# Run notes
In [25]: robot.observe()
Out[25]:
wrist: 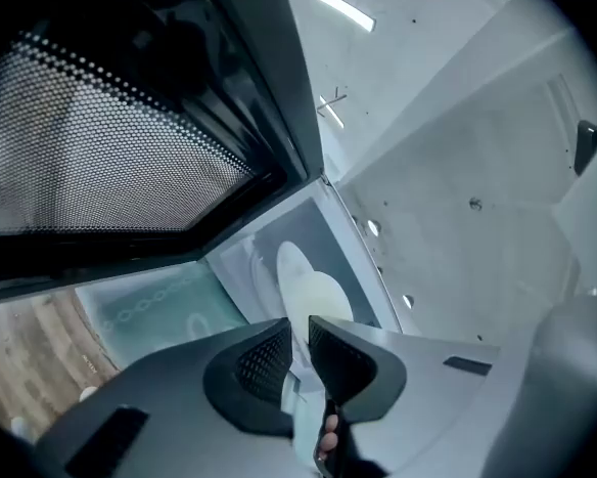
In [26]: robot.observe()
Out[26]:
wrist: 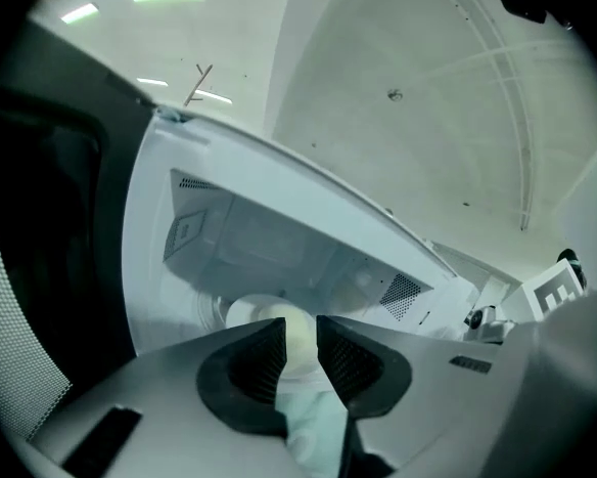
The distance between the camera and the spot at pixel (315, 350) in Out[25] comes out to 9.0 cm.
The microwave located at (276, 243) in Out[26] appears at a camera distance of 35.8 cm.
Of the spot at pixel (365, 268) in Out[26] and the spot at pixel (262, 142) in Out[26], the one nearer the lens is the spot at pixel (262, 142) in Out[26].
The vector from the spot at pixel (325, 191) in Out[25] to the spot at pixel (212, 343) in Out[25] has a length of 19.7 cm.
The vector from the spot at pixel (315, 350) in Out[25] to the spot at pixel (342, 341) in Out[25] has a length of 3.5 cm.
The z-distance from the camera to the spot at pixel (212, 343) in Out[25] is 5.8 cm.
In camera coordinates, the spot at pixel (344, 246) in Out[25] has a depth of 21.0 cm.
